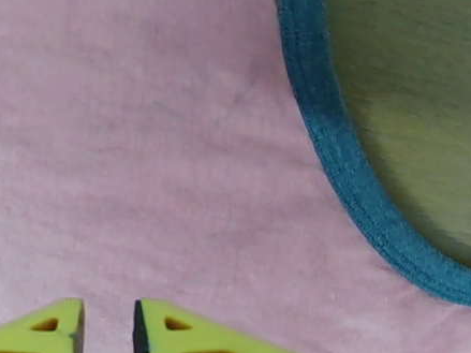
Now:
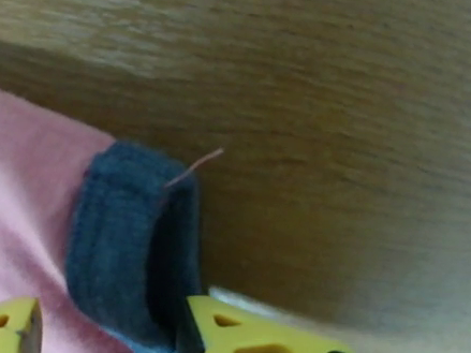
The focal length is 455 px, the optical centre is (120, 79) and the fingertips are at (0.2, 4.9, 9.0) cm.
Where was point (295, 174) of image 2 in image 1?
[374, 9]
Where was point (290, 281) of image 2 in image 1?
[379, 79]
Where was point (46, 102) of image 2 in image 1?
out of view
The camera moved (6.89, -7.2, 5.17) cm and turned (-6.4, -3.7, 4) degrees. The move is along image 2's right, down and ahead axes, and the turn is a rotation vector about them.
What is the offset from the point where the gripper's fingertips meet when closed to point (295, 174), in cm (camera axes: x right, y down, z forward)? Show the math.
Same point in image 1: (374, 9)
Lens distortion: too large to triangulate
Depth by eye ≈ 9.1 cm
Right of the camera ≈ 3.8 cm
Down from the camera ≈ 2.1 cm
From the fingertips = (right, down, depth) - fingertips = (3.8, 2.1, 9.1) - (0.2, 4.9, 9.0) = (3.6, -2.8, 0.1) cm
Between the fingers? no
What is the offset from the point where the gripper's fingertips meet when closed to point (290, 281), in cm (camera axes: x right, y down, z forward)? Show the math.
Same point in image 1: (379, 79)
Lens distortion: too large to triangulate
Depth by eye ≈ 9.4 cm
Right of the camera ≈ 4.0 cm
Down from the camera ≈ 4.8 cm
From the fingertips = (right, down, depth) - fingertips = (4.0, 4.8, 9.4) - (0.2, 4.9, 9.0) = (3.8, -0.1, 0.4) cm
Between the fingers? maybe
